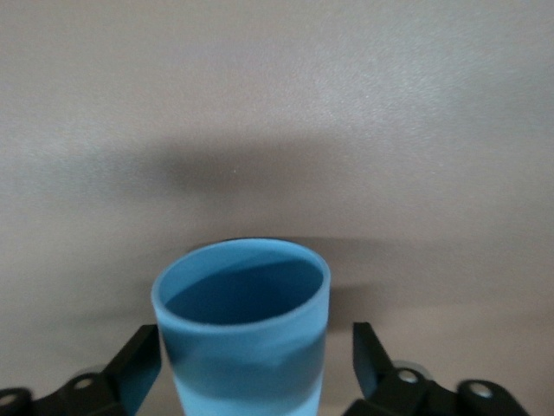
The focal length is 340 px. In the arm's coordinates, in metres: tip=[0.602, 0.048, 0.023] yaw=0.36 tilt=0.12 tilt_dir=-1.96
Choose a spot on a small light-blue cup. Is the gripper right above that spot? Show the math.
Small light-blue cup: at (241, 305)
Spot straight below the gripper: (257, 331)
Offset right in the picture ≈ -0.010 m
Offset up in the picture ≈ 0.005 m
Picture right, in the arm's axes = (cos(yaw), sin(yaw)) = (cos(0.36), sin(0.36)) = (0.936, 0.352)
Picture up, in the arm's axes = (-sin(yaw), cos(yaw)) = (-0.352, 0.936)
Move = offset right × picture right + offset up × picture up = -0.010 × (0.936, 0.352) + 0.005 × (-0.352, 0.936) = (-0.011, 0.001) m
Target = tip + move = (0.602, 0.048) + (-0.011, 0.001) = (0.591, 0.049) m
Distance to move = √((-0.011)² + 0.001²) = 0.011 m
Lined up (within 0.02 m)? 0.011 < 0.02, so yes
